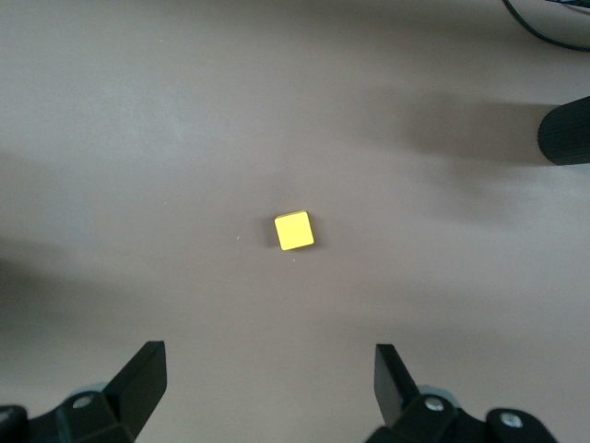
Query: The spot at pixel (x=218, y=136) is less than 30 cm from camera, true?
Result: no
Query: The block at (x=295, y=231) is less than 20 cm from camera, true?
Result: no
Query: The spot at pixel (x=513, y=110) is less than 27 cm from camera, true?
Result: no
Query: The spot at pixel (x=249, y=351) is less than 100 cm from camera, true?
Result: yes
